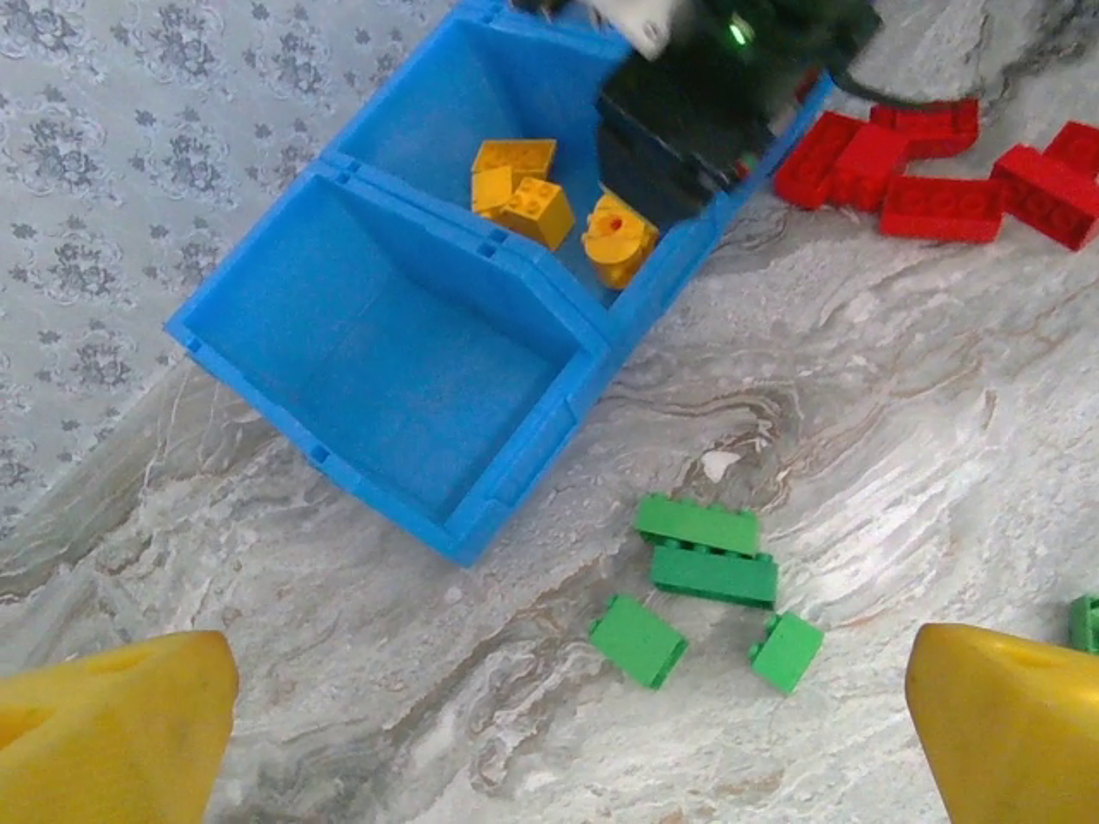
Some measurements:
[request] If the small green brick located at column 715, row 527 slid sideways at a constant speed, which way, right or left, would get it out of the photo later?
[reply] left
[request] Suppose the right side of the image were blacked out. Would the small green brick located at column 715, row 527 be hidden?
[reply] yes
